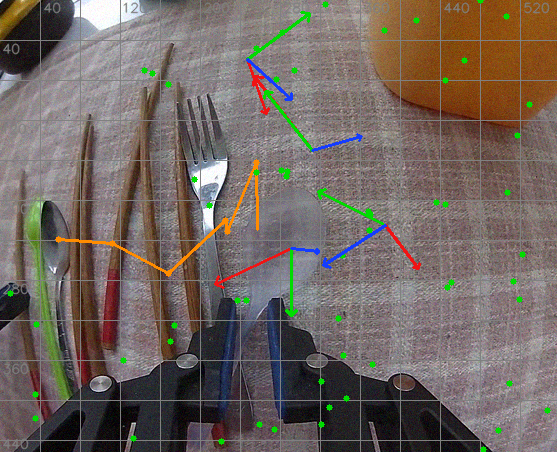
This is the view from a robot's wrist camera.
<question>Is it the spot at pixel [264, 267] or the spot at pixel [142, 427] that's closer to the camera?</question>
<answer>the spot at pixel [142, 427]</answer>
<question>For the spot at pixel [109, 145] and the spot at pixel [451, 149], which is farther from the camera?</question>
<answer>the spot at pixel [109, 145]</answer>
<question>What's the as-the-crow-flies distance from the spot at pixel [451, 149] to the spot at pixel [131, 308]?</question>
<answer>19.9 cm</answer>
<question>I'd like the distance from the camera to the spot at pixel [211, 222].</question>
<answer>13.9 cm</answer>
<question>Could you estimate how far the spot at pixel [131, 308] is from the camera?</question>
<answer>13.6 cm</answer>
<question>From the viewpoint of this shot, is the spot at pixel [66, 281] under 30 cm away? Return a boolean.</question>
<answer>true</answer>
